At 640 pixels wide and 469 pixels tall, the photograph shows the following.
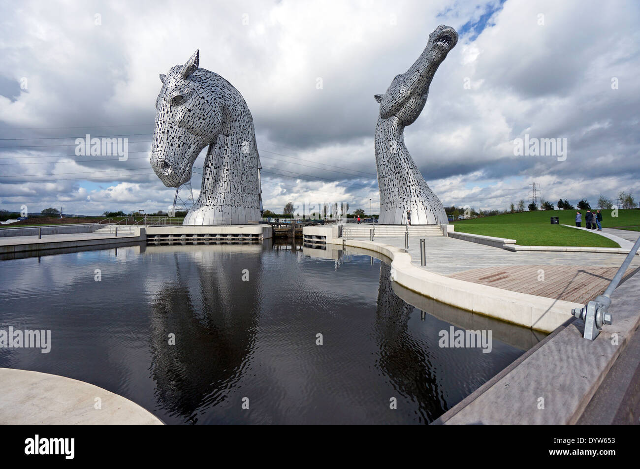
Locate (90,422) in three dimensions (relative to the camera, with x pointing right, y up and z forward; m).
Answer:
(-1.91, -1.56, 2.44)

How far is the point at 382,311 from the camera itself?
6719 mm

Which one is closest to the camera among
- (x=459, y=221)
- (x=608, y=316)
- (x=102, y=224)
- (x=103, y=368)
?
(x=608, y=316)

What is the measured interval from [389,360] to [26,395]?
424cm

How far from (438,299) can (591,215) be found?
2383cm

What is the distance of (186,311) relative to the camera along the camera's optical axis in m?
6.95

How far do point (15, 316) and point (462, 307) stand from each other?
9.97 meters

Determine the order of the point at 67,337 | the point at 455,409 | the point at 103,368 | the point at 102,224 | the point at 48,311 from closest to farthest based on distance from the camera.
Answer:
1. the point at 455,409
2. the point at 103,368
3. the point at 67,337
4. the point at 48,311
5. the point at 102,224

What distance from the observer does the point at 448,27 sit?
19.6m

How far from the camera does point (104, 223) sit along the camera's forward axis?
39.7m

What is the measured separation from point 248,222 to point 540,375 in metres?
30.0

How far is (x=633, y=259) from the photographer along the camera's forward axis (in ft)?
30.8

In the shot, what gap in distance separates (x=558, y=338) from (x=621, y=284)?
3774 mm

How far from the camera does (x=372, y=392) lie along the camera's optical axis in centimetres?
364

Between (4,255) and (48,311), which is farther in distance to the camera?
(4,255)

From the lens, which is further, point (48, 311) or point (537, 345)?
point (48, 311)

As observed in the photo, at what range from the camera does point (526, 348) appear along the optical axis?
15.0 ft

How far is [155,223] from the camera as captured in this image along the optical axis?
36.3 meters

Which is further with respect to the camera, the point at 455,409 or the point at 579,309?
the point at 579,309

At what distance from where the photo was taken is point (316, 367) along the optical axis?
425 cm

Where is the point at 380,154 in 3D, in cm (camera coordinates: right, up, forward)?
(563, 739, 2712)

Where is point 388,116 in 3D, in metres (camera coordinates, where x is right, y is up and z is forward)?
(6.03, 10.41, 25.91)

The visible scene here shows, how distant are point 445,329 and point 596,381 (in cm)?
317
